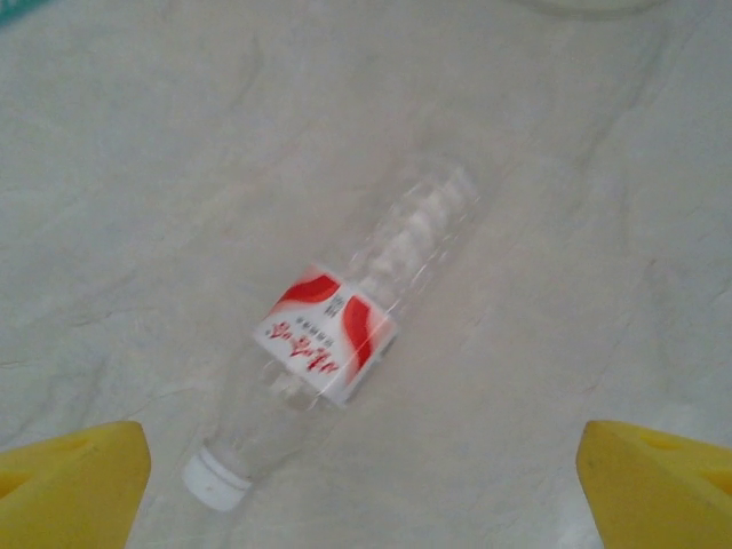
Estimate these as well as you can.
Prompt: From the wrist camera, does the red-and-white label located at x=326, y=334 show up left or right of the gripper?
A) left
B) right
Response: A) left

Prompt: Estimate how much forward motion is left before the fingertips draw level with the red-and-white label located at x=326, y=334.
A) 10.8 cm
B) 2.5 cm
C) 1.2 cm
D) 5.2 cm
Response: A) 10.8 cm

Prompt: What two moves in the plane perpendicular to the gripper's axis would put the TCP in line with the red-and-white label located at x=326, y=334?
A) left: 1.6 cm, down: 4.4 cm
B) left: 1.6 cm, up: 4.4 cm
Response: A) left: 1.6 cm, down: 4.4 cm

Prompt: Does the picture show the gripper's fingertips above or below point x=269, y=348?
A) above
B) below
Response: B) below

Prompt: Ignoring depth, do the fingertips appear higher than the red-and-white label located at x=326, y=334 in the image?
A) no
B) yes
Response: A) no

